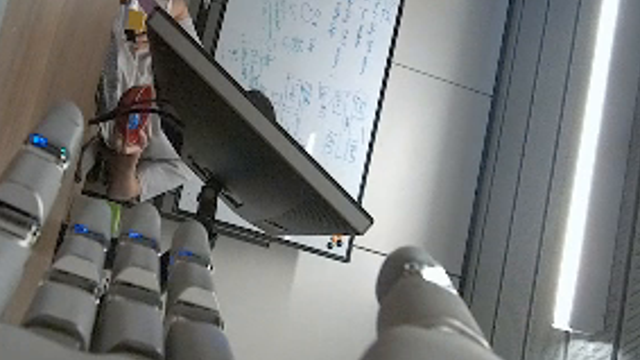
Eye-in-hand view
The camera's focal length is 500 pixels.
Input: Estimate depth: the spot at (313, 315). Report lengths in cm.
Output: Somewhere near 240.7 centimetres.
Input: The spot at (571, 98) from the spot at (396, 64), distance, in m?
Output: Approximately 0.741 metres.
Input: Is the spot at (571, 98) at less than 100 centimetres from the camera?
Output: Nope
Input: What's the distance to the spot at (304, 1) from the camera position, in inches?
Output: The spot at (304, 1) sits about 88.7 inches away.
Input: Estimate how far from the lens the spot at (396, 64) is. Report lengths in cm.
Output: Roughly 258.4 centimetres.
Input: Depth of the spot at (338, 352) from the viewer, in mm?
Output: It's roughly 2433 millimetres from the lens.
